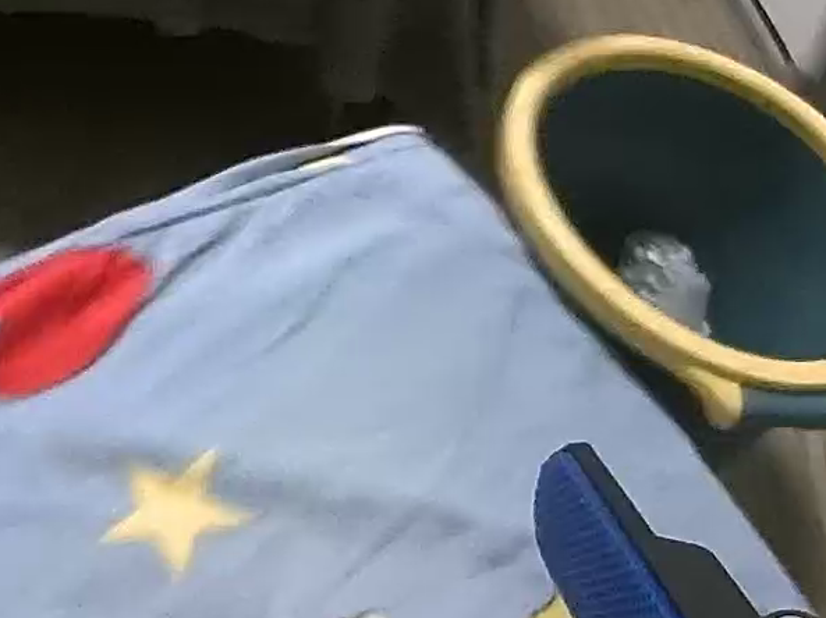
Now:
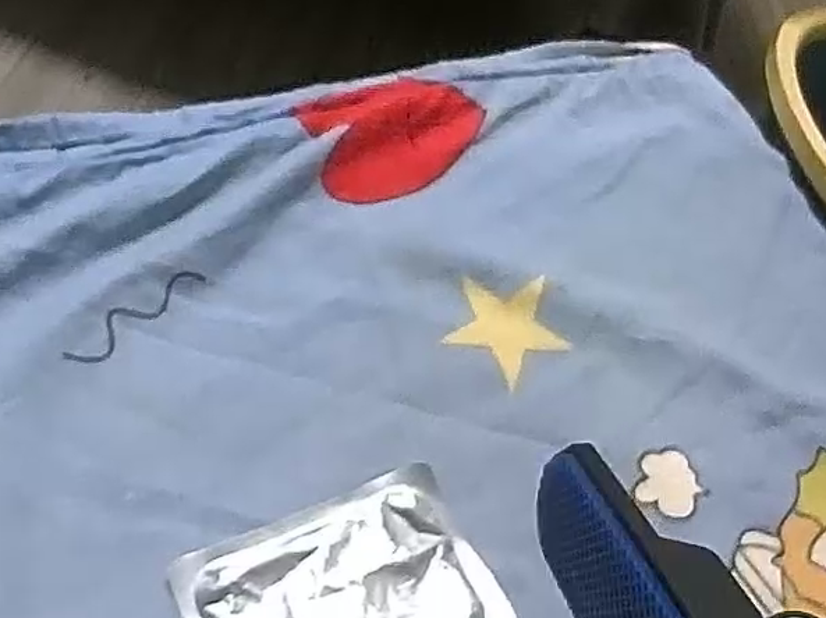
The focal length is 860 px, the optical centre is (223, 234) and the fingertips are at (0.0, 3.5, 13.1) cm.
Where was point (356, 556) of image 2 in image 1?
out of view
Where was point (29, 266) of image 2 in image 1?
out of view
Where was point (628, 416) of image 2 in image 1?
[317, 584]
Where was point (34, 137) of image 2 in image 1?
out of view
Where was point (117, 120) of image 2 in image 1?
out of view
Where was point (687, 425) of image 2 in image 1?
[389, 583]
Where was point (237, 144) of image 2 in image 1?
out of view
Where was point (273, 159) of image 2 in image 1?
out of view
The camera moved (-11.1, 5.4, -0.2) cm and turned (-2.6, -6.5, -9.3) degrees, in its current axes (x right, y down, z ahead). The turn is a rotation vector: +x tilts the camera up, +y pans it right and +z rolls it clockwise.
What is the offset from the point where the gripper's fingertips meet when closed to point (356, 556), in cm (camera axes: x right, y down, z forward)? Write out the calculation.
Match in image 1: out of view, so can't triangulate
Depth ≈ 26.4 cm
Right of the camera ≈ 4.3 cm
Down from the camera ≈ 10.5 cm
Offset = (right, down, depth) − fingertips = (4.3, 10.5, 26.4) − (0.0, 3.5, 13.1) = (4.3, 7.0, 13.3) cm
Between the fingers? no
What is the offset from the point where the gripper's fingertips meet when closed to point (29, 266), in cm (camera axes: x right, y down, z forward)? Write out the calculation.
Match in image 1: out of view, so can't triangulate
Depth ≈ 31.9 cm
Right of the camera = (x − centre x) × depth ÷ focal length = (29 − 223) × 31.9 ÷ 860 = -7.2 cm
Down from the camera = (y − centre y) × depth ÷ focal length = (266 − 234) × 31.9 ÷ 860 = 1.2 cm
Offset = (right, down, depth) − fingertips = (-7.2, 1.2, 31.9) − (0.0, 3.5, 13.1) = (-7.2, -2.3, 18.8) cm
Between the fingers? no
